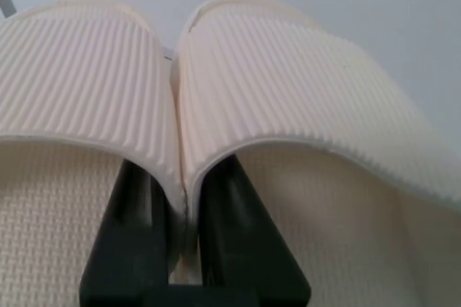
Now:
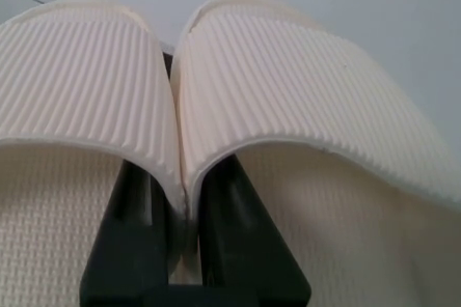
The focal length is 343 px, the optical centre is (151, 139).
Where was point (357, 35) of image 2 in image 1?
out of view
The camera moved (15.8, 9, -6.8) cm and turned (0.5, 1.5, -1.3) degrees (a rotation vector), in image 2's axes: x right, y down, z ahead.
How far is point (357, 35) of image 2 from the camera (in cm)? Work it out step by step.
In image 1: out of view, so can't triangulate
Depth by eye ≈ 35.6 cm
